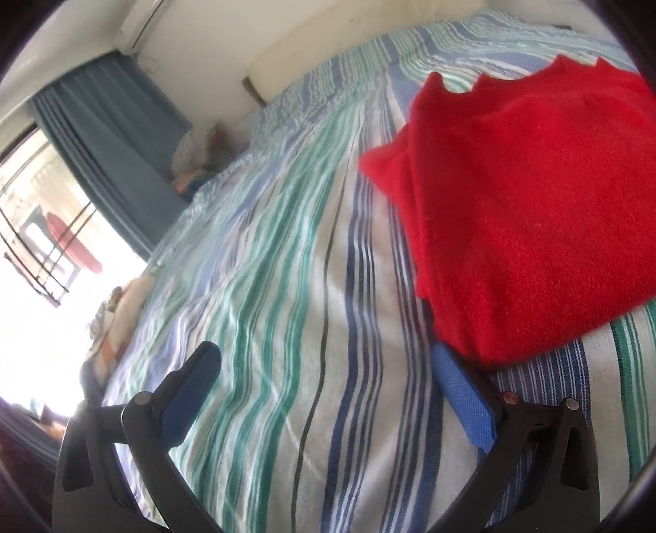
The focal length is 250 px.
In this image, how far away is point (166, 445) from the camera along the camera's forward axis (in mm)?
49

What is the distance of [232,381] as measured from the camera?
13.0cm

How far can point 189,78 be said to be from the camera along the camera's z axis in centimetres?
139.9

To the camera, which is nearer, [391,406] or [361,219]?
[391,406]

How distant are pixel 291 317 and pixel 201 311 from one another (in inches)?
4.93

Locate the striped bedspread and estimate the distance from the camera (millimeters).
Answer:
(287, 328), 133 millimeters

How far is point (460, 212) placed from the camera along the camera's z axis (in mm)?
102

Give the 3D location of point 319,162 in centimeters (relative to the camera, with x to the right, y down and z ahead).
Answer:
(-0.8, -13.9, 29.5)

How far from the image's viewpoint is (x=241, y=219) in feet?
1.046

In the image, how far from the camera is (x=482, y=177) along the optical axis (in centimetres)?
10.8

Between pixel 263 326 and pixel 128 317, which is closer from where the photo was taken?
pixel 263 326

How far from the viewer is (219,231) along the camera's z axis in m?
0.371

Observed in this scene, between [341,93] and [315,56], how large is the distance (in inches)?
24.26

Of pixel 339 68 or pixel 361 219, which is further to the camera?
pixel 339 68

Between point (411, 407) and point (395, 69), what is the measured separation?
41.49 inches

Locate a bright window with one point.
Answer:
(37, 230)

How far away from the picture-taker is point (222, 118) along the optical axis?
1.687m

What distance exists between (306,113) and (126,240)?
1384 mm

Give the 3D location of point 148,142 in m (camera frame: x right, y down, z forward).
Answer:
(-1.440, -1.062, 1.468)
